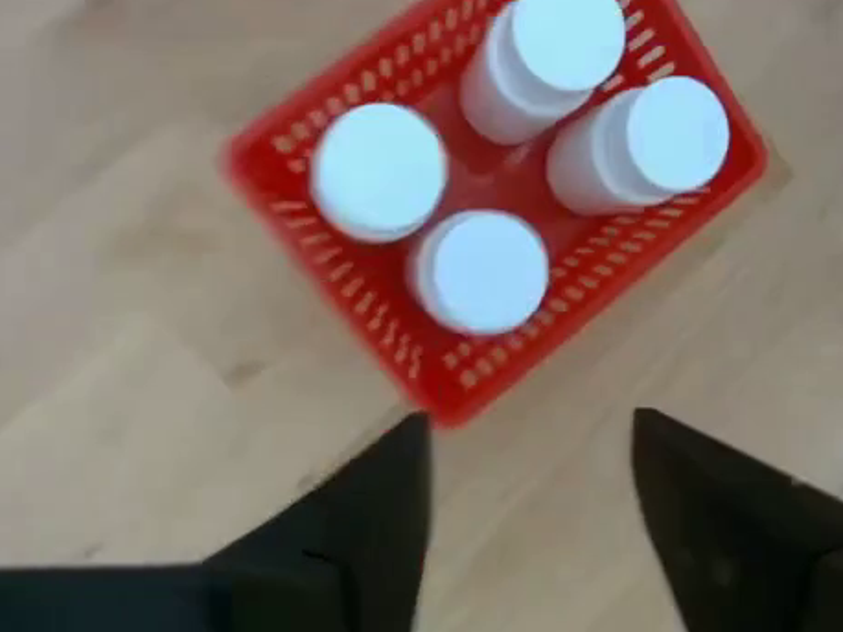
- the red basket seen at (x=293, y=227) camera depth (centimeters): 18
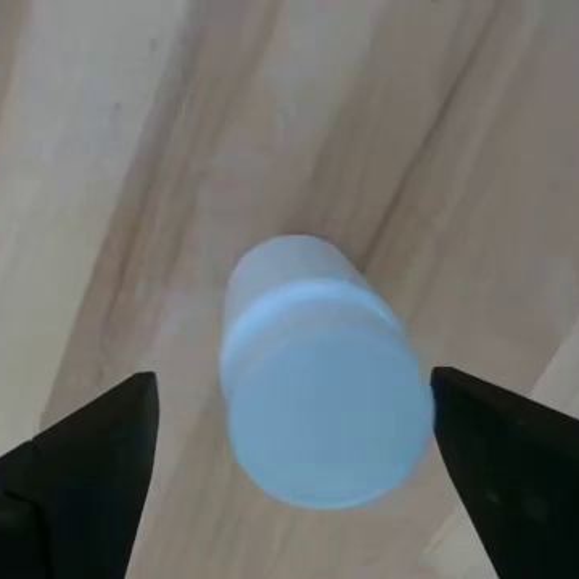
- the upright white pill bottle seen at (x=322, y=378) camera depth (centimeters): 9
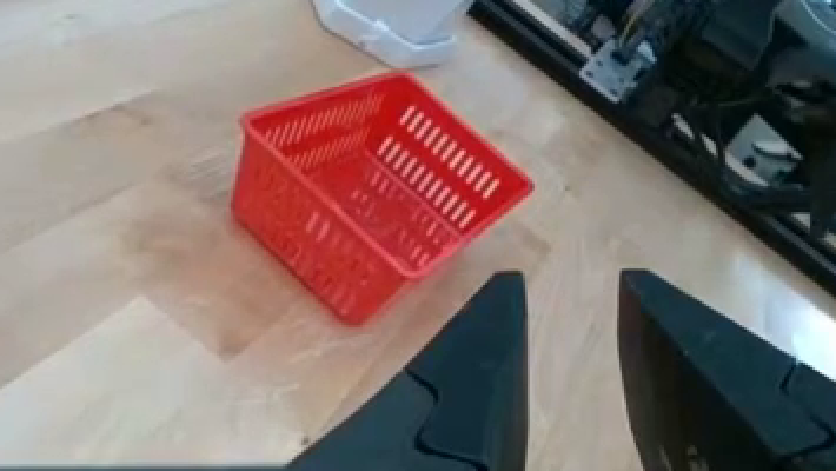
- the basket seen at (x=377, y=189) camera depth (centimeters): 47
